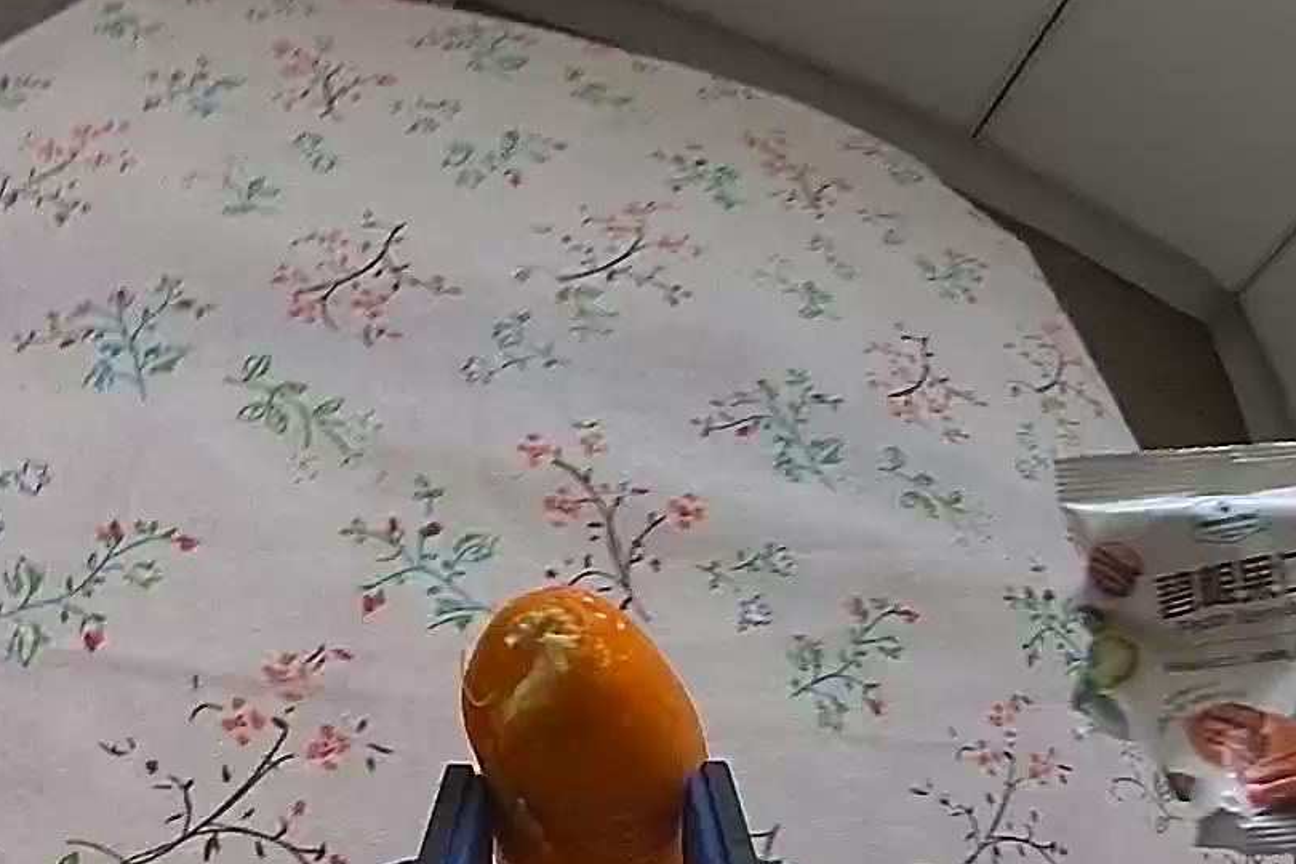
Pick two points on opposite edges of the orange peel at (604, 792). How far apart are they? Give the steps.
True span ≈ 2.3 cm
Endpoints: (493, 808), (688, 781)
Span in pixels = sqrt((688 - 493)^2 + (808 - 781)^2) = 197 px
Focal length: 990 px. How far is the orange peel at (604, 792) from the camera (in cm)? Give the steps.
Distance from the camera = focal length * true span / span in pixels = 990 * 2.3 / 197 = 11.6 cm
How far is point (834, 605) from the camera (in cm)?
28.1
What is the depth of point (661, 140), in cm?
38.6
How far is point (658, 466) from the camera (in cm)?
28.6
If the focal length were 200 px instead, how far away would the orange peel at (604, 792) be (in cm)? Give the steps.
Distance from the camera = focal length * true span / span in pixels = 200 * 2.3 / 197 = 2.3 cm
